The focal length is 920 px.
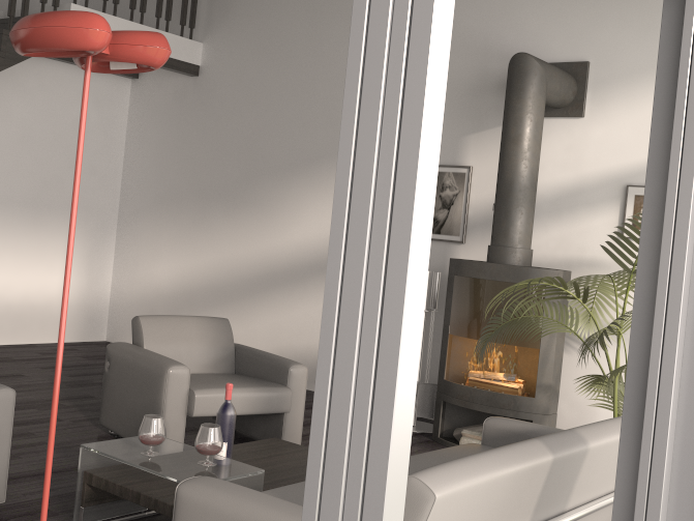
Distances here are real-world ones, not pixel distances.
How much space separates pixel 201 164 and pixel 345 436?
24.3 ft

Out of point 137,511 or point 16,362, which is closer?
point 137,511

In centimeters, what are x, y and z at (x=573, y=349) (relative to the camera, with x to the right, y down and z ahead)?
(155, 61, 633)

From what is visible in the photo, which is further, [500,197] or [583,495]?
[500,197]

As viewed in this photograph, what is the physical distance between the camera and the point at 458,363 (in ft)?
20.9

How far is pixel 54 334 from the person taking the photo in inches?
347

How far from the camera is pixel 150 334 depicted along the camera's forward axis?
553 cm

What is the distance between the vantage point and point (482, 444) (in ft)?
14.2

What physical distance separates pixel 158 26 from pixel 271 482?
5.46 meters

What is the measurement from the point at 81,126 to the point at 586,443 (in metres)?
2.03

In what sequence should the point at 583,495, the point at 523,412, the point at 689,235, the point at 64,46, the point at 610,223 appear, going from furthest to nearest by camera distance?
the point at 610,223, the point at 523,412, the point at 583,495, the point at 689,235, the point at 64,46

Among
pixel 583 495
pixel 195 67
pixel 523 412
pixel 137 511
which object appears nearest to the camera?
pixel 583 495

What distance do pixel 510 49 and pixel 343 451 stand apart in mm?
5723

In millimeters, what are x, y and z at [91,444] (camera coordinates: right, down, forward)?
(-1068, 769, 3827)

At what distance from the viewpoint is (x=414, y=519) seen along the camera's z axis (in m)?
2.46

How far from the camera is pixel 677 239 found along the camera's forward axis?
264 centimetres

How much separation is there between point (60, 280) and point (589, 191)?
514cm

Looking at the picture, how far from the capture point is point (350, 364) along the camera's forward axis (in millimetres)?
1401

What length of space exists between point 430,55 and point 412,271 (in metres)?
0.32

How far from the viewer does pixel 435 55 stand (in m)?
1.35

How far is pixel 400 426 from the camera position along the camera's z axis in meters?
1.37

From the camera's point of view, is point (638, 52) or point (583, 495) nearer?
point (583, 495)

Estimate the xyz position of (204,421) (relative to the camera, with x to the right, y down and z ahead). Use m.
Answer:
(-0.95, 1.07, 6.11)
